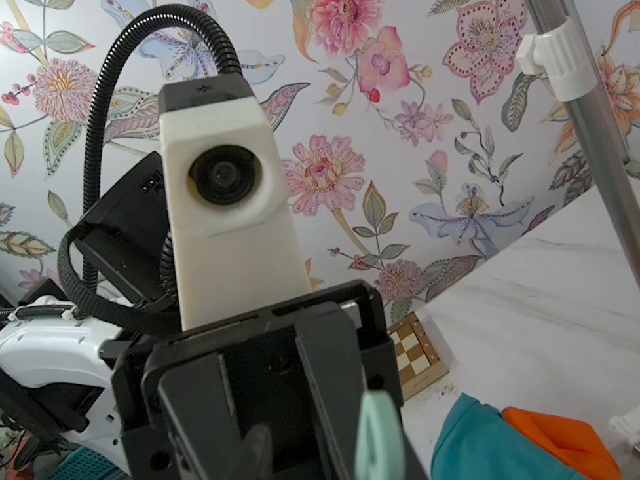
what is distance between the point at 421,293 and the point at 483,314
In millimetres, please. 191
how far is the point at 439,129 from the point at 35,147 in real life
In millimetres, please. 672
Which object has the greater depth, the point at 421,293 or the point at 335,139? point at 421,293
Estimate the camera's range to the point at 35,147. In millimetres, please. 692
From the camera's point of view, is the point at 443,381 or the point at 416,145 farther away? point at 416,145
